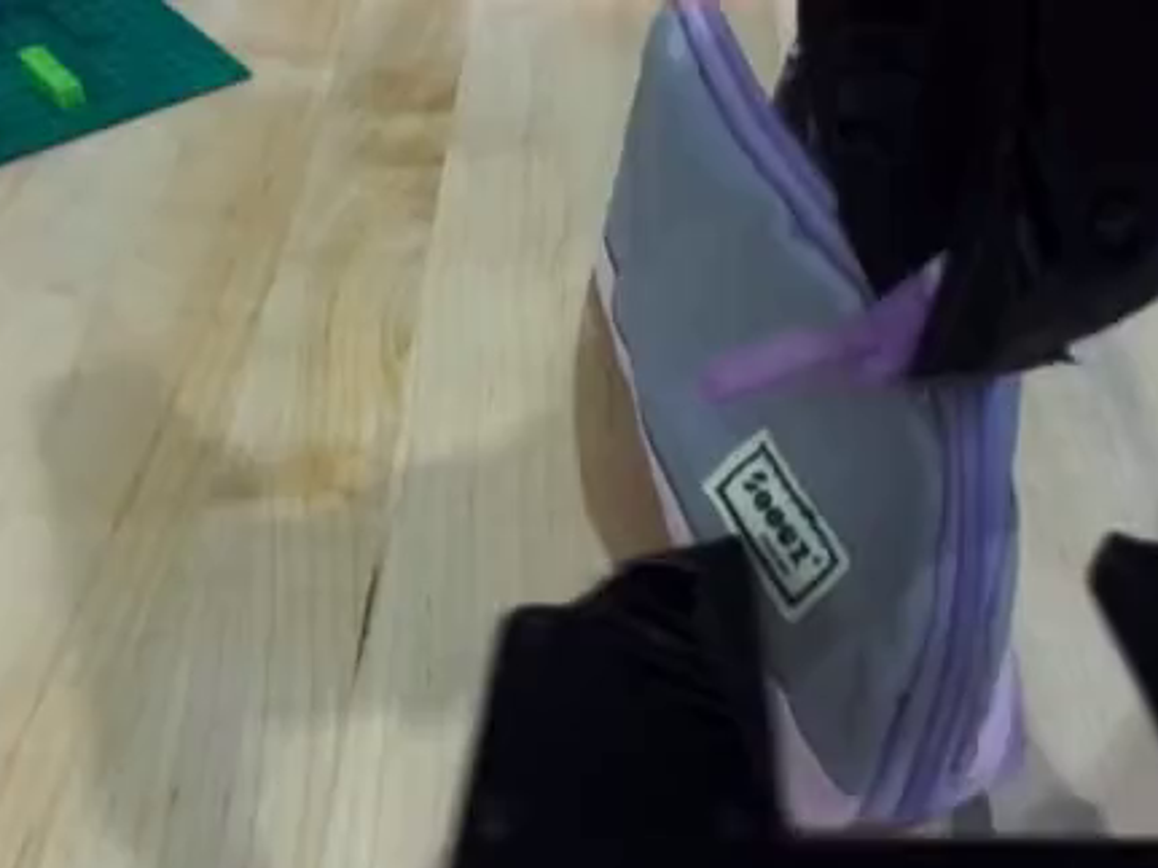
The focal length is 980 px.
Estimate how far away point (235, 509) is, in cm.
26.1
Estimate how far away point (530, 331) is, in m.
0.32
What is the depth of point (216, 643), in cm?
23.9
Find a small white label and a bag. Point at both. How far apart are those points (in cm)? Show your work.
Small white label: pixel (753, 487), depth: about 22.5 cm
Bag: pixel (820, 458), depth: about 21.5 cm
Gap in the image plane: about 1.6 cm
Depth gap = 22.5 - 21.5 = 1.0 cm
Distance = sqrt(gap in the image plane^2 + depth gap^2) = sqrt(1.6^2 + 1.0^2) = 1.9 cm
